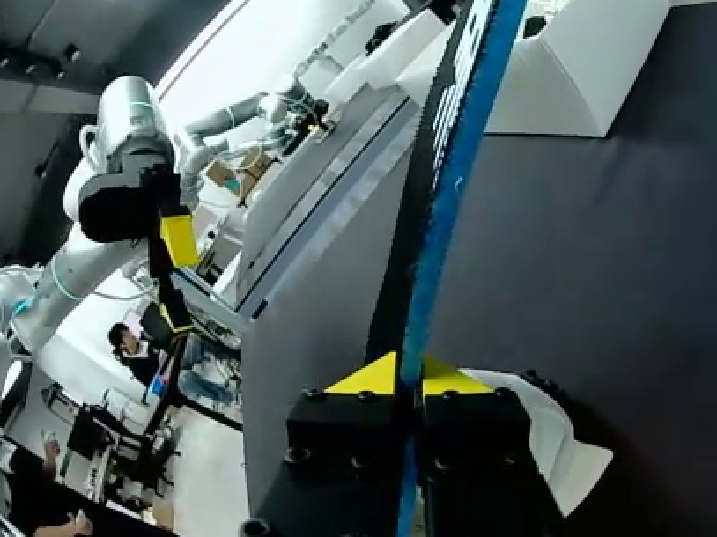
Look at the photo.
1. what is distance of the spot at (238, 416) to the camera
262.8 cm
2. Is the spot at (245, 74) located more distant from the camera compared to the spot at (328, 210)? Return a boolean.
true
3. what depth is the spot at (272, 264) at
116.7 cm
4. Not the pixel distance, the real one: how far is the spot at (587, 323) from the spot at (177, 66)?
482.7 cm
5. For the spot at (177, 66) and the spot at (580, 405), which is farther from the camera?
the spot at (177, 66)
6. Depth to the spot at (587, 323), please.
24.5 cm
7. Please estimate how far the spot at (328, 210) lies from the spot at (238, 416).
217.4 cm
